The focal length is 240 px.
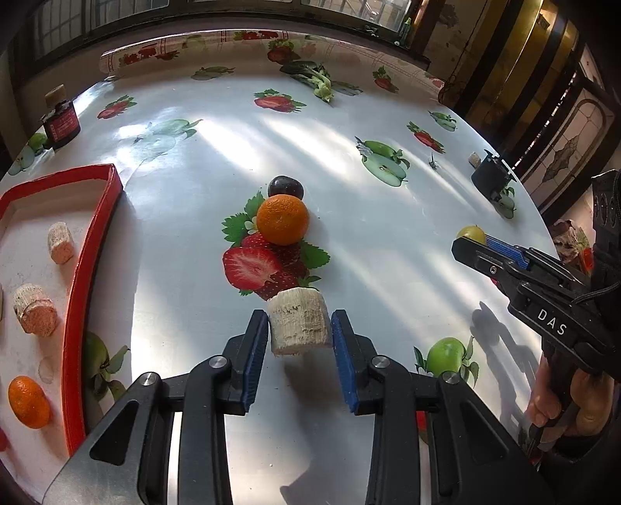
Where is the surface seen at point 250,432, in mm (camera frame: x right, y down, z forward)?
(-27, 101, 106)

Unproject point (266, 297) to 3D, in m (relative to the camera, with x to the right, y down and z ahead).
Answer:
(-0.020, 0.027, 0.152)

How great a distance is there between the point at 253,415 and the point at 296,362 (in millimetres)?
42

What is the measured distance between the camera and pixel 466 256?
0.144m

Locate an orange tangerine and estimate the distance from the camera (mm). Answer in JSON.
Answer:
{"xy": [282, 220], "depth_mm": 152}

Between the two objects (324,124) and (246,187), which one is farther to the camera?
(324,124)

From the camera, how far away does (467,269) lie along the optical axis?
0.204 metres

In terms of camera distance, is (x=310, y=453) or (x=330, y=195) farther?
(x=330, y=195)

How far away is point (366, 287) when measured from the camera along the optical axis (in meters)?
0.170

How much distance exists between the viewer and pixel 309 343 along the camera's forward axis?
0.331 feet

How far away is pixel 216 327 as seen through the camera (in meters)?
0.135

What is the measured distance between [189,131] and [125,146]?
80 mm

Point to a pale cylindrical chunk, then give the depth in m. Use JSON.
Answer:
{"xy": [298, 326], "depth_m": 0.104}

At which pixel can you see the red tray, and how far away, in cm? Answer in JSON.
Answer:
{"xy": [96, 248], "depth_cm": 12.5}

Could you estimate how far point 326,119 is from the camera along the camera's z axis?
11.52 inches

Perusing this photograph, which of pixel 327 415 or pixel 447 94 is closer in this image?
pixel 327 415

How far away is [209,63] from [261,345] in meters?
0.551

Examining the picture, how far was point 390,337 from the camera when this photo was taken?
15.3 cm

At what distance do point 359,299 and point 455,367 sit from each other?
0.345ft

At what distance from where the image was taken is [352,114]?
12.66 inches
